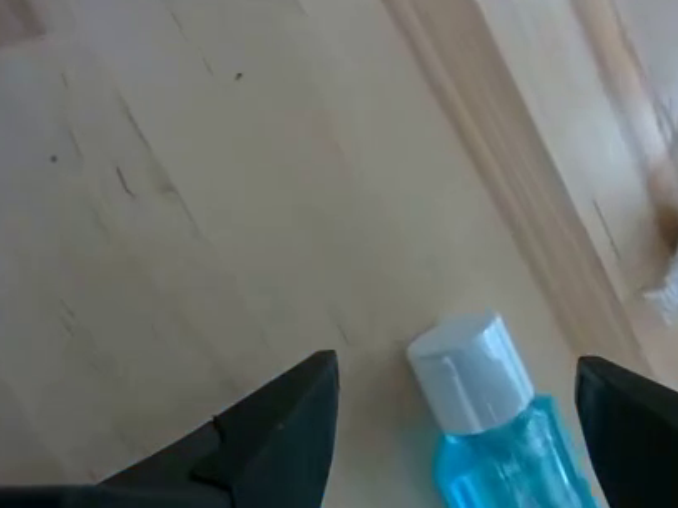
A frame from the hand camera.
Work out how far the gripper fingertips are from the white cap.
About 0.4cm
